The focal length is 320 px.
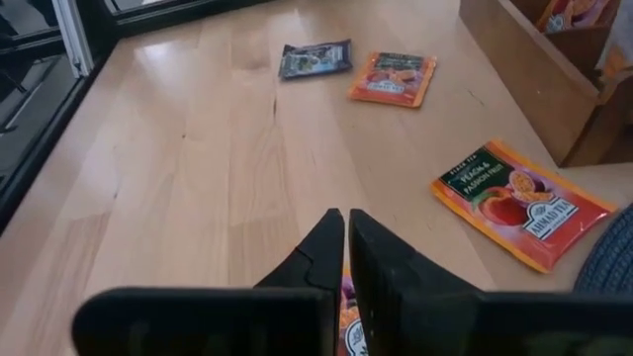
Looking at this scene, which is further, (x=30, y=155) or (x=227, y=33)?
(x=227, y=33)

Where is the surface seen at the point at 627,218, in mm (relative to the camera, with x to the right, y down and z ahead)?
(166, 22, 169)

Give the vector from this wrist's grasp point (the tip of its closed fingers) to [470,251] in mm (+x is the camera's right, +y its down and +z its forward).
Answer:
(74, 22, 65)

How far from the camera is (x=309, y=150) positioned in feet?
0.822

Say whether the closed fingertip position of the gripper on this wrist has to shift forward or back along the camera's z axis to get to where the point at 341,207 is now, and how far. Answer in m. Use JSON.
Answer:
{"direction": "forward", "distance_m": 0.100}

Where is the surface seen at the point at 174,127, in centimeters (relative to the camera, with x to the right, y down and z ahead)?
(-13.3, -4.7, 30.6)

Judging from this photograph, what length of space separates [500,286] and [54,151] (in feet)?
1.292

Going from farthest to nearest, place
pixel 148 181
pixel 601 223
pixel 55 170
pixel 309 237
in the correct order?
pixel 55 170 → pixel 148 181 → pixel 601 223 → pixel 309 237

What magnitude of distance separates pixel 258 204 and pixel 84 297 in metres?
0.120

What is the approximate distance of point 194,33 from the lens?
46.4 centimetres

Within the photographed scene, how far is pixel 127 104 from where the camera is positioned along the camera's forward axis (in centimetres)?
35.4

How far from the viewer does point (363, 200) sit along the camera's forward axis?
0.688ft

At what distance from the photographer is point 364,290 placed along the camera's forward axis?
86mm

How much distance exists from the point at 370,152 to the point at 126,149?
0.223 m

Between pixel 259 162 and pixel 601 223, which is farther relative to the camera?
pixel 259 162

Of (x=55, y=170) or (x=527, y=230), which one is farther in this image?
(x=55, y=170)

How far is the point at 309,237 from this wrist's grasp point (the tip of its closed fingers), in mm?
28

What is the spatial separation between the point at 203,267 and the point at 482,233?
0.539 ft

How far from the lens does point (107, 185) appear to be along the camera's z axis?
0.265 m

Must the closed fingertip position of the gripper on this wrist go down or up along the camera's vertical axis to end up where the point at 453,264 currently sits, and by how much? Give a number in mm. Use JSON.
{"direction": "down", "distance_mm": 28}

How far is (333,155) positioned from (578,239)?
0.153 metres

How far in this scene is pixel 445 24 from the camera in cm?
34.9

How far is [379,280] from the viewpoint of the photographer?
74mm

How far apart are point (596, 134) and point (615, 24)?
8.4 centimetres

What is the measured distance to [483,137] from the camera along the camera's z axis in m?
0.228

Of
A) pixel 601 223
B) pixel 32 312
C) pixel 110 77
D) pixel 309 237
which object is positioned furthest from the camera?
pixel 110 77

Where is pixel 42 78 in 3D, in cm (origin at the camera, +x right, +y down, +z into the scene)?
(-38.1, -13.7, 44.5)
